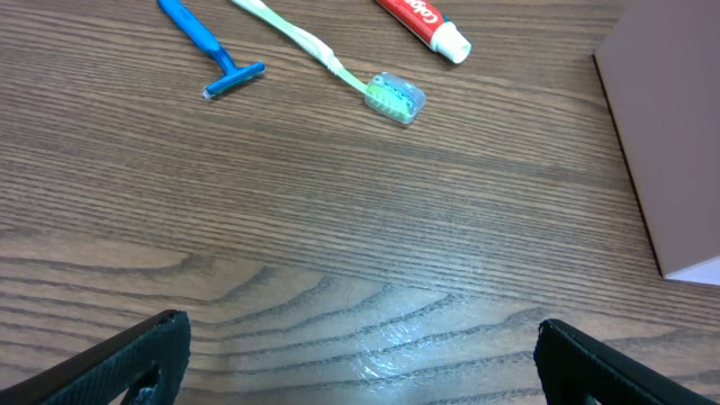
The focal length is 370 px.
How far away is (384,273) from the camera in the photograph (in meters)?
0.189

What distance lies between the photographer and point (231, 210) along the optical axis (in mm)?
198

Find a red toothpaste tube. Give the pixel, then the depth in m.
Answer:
[425,23], 0.261 m

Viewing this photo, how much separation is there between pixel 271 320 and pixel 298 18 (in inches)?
8.78

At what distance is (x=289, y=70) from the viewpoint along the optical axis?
9.88 inches

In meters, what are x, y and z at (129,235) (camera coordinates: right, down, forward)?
(-0.119, 0.017, 0.186)

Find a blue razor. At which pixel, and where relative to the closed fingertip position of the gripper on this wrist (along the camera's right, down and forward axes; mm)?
[208, 45], offset (-96, -134, 136)

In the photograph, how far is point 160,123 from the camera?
22.1 cm

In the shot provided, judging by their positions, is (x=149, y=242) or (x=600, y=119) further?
(x=600, y=119)

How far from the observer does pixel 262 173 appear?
8.27 inches

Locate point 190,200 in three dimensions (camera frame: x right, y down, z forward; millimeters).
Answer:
(-93, -1, 199)

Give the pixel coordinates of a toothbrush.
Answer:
(326, 56)

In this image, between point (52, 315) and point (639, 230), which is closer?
point (52, 315)

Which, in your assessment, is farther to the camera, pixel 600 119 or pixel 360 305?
pixel 600 119

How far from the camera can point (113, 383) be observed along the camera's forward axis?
68 millimetres

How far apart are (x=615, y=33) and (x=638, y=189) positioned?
126 millimetres

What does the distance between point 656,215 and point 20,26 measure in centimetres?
42.2

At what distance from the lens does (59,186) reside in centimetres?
19.6

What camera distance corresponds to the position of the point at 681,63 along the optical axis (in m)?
0.200

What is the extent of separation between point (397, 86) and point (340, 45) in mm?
66
